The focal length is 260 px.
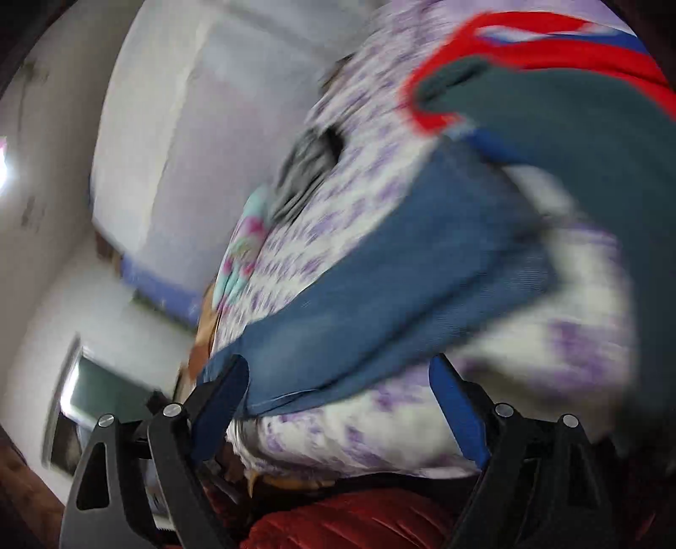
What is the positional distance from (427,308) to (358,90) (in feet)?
2.456

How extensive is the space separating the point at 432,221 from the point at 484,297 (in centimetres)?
6.6

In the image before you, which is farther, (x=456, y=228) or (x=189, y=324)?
(x=189, y=324)

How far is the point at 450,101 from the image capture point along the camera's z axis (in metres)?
0.193

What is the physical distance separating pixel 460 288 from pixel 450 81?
23.6 centimetres

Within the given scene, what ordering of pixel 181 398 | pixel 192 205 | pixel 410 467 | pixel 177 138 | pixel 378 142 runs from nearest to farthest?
1. pixel 410 467
2. pixel 378 142
3. pixel 177 138
4. pixel 192 205
5. pixel 181 398

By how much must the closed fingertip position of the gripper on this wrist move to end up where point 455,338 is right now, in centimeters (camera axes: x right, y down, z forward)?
(6.6, -0.8, 1.0)

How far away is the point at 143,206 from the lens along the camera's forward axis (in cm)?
109.3

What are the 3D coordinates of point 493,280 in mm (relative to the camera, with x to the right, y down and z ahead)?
(82, -5, 123)

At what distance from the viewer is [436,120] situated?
8.80 inches

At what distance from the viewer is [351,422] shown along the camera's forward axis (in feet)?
0.629

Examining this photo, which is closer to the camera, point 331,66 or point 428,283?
point 428,283

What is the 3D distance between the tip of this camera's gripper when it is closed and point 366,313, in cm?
7.5

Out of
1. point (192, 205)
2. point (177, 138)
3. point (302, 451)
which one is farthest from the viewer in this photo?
point (192, 205)

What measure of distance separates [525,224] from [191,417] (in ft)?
0.572

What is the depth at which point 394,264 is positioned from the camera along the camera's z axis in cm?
19.0

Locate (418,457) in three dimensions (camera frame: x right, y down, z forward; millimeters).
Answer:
(56, 119, 152)

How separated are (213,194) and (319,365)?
114.9cm

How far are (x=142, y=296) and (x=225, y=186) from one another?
1.540m

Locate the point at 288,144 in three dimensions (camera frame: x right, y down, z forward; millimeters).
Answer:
(-202, -571, 909)

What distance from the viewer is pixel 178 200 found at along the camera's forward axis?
1.088 metres

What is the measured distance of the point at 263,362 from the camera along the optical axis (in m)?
0.354

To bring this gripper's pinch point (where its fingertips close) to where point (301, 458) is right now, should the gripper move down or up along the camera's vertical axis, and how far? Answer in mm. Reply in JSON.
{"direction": "down", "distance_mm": 173}

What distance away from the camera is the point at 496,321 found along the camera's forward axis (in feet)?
0.395

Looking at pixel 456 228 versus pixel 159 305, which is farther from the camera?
pixel 159 305

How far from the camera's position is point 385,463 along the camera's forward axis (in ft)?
0.585

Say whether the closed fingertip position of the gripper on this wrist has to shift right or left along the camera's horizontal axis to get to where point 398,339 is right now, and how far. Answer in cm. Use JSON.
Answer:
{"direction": "right", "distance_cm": 3.8}
